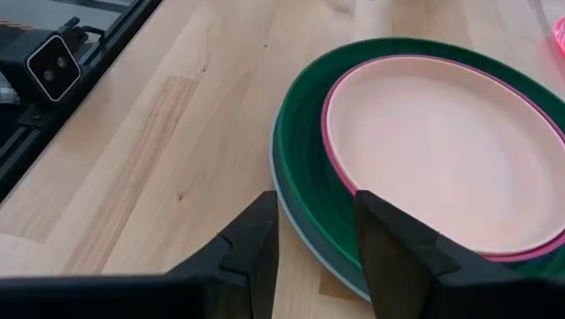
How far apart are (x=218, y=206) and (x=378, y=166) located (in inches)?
4.74

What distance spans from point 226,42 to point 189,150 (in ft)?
0.49

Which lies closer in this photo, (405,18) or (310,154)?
(310,154)

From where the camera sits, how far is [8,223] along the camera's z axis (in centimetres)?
23.4

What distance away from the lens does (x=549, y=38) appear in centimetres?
41.1

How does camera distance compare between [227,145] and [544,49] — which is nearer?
[227,145]

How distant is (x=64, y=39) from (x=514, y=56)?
457mm

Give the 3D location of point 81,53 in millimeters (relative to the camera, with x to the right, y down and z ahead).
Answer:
(-199, -105, 339)

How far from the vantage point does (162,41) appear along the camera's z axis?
36.4cm

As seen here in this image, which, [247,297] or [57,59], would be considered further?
[57,59]

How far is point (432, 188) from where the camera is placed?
9.72 inches

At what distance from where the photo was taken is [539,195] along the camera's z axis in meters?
0.23

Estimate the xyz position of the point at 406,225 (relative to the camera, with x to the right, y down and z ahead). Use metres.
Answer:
(0.029, 0.015, 0.080)

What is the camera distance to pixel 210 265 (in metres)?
0.06

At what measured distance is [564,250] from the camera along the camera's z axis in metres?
0.22

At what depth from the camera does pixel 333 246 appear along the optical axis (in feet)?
0.64

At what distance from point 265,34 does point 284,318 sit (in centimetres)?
29.2
